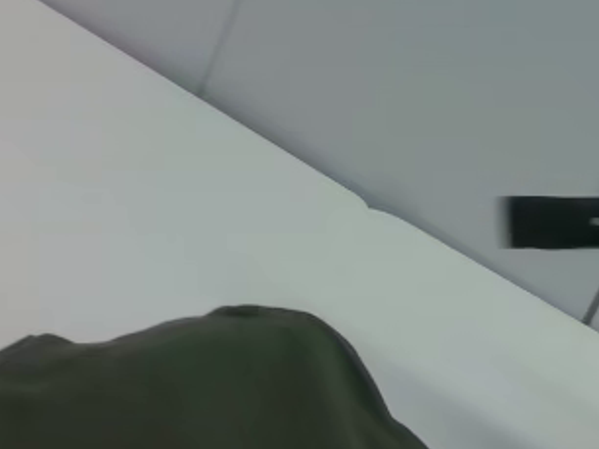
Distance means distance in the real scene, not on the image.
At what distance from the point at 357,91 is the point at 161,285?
1.204 ft

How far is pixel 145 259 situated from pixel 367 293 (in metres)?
0.153

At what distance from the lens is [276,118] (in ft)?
3.116

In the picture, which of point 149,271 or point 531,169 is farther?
point 531,169

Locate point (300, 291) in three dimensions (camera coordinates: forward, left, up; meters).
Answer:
(0.661, -0.001, -0.037)

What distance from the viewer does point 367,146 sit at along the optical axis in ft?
2.995

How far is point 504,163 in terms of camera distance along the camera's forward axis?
86.0 cm

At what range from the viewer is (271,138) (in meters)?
0.953

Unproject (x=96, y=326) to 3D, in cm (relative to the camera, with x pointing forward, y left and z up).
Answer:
(51.7, 8.7, -4.4)

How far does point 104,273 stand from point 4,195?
0.080 metres

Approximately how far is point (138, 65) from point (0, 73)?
7.81 inches

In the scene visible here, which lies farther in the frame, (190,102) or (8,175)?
(190,102)

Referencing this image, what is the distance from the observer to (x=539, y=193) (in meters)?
0.848

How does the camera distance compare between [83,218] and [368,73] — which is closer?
[83,218]

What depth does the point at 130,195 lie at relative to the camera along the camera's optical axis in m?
0.693

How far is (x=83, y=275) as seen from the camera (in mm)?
560

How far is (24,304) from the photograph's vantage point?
508mm

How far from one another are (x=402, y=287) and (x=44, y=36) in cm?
38.5

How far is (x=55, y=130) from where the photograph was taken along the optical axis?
2.441ft

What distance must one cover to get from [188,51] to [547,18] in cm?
30.5

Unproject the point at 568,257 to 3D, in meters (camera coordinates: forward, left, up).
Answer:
(0.844, -0.192, -0.024)
